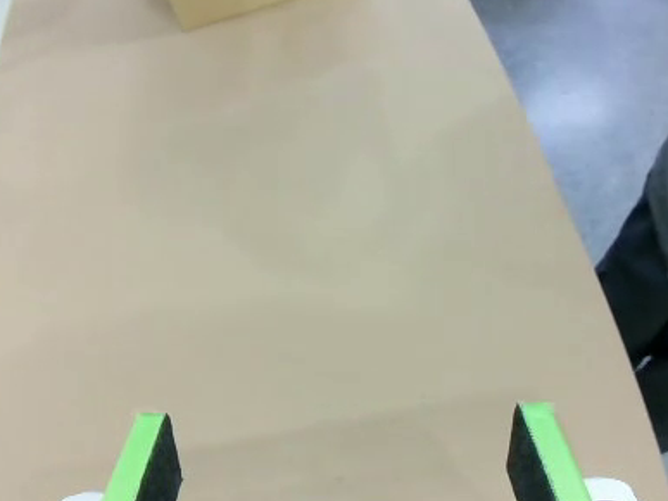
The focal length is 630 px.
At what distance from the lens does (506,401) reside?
1.576 feet

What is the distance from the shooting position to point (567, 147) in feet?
5.827

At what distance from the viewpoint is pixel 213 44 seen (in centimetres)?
69.3

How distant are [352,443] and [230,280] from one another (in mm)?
176

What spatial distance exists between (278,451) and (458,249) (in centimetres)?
23.3

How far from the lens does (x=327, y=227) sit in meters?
0.566

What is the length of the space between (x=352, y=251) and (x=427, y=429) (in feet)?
0.555

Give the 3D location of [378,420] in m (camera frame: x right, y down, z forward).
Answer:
(0.035, 0.132, 0.477)

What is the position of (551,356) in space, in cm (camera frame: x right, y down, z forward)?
(18.0, 8.8, 49.7)

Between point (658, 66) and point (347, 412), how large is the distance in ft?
6.624

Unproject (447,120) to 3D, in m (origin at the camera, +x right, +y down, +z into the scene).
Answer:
(0.116, -0.133, 0.625)

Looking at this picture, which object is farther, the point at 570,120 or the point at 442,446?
the point at 570,120

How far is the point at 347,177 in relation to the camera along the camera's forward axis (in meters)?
0.593

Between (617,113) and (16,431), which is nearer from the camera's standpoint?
(16,431)

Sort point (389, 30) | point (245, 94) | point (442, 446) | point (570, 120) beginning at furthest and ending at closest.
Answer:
point (570, 120), point (389, 30), point (245, 94), point (442, 446)

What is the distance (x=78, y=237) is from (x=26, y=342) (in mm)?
113

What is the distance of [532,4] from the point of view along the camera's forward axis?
210.3 cm

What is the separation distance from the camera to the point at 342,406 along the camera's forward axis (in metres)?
0.483

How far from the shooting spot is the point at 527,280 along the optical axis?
0.532 meters

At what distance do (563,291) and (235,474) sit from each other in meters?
0.315

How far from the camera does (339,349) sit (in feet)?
1.666

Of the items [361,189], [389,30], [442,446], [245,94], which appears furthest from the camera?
[389,30]

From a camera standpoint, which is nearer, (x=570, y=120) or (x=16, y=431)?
(x=16, y=431)
